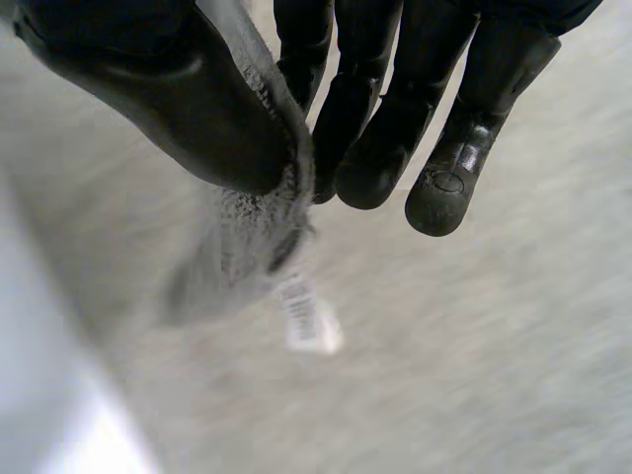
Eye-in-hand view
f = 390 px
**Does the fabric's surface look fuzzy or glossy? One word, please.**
Fuzzy

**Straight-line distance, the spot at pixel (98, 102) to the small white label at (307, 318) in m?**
0.48 metres

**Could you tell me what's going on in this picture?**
A black robotic hand is pinching a piece of grey fabric and holding it above a pale, blurry surface. A white tag hangs from the fabric, and something bright and white shows at the lower left.

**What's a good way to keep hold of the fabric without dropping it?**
Keep it pinched firmly between the thumb and fingers while moving slowly.

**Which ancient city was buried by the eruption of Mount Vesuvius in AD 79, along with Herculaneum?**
Pompeii

